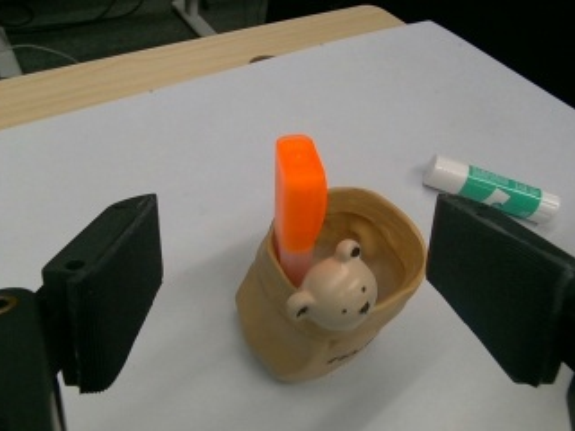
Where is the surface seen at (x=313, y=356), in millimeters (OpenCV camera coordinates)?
(12, 64, 177)

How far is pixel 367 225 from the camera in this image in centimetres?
20.9

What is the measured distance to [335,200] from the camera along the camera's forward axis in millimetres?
201

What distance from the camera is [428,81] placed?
425 mm

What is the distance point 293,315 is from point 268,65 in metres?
0.32

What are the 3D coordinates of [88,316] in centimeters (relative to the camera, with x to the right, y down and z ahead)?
(-3.5, 1.8, 6.8)

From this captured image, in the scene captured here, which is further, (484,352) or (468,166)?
(468,166)

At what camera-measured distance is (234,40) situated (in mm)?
456

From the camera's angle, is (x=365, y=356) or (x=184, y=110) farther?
(x=184, y=110)

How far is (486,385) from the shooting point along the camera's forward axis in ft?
0.75

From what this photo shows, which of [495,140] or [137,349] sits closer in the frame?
[137,349]

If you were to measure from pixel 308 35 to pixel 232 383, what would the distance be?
429 mm

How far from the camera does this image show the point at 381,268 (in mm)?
210

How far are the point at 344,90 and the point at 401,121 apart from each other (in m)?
0.06

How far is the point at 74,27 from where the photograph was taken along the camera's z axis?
1480 mm

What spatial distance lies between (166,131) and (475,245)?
0.28m

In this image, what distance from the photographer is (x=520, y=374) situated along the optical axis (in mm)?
82

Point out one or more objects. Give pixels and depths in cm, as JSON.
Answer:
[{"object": "bear-faced holder", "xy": [338, 288], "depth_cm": 13.7}]
